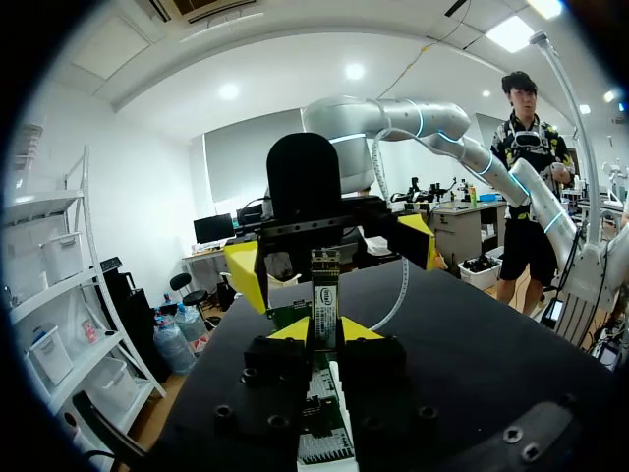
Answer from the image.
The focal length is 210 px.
### When you look at this picture and think about how far things are from the camera, which would you say is nearer, the spot at pixel (189,88) or the spot at pixel (403,163)? Answer in a sentence.
The nearer one is the spot at pixel (189,88).

### distance from the spot at pixel (189,88) to the spot at pixel (171,196)? Tell me briefly.
Roughly 1.47 m.

### which one is more distant the spot at pixel (446,199) or the spot at pixel (171,196)
Answer in a sentence.
The farther one is the spot at pixel (446,199).

### What's the straight distance from the spot at pixel (426,372) over to the spot at pixel (465,227)? Tell me briefly.
Around 1.89 m, point to point.

### Depth reading at the spot at pixel (465,227)? Answer in a sentence.
I'd estimate 1.66 m.

### What's the z-distance of the spot at pixel (426,372) from the camera? Answer in a sentence.
That's 0.24 m.

### Need depth of the spot at pixel (407,162) from the camera. Answer in a sentence.
It's about 3.01 m away.

### Between the spot at pixel (403,163) and the spot at pixel (446,199), what's the distance? Answer in a sentence.
They're about 0.90 m apart.

